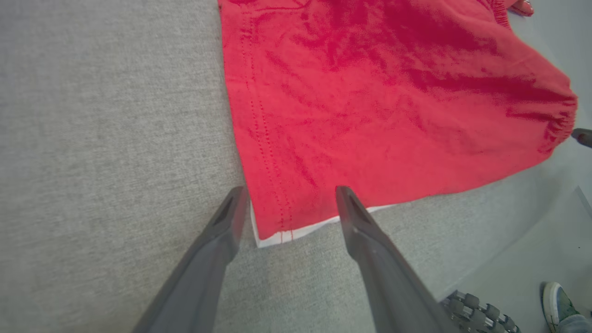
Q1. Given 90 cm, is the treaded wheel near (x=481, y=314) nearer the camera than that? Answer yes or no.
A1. yes

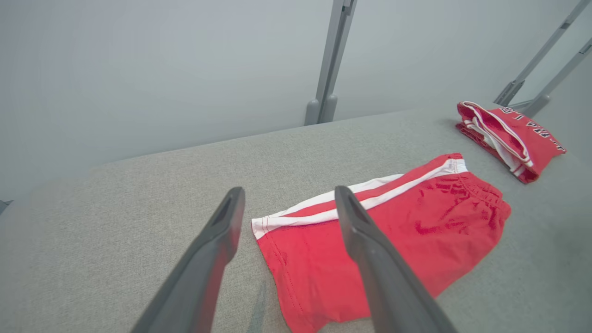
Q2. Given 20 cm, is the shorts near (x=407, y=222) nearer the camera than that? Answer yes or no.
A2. no

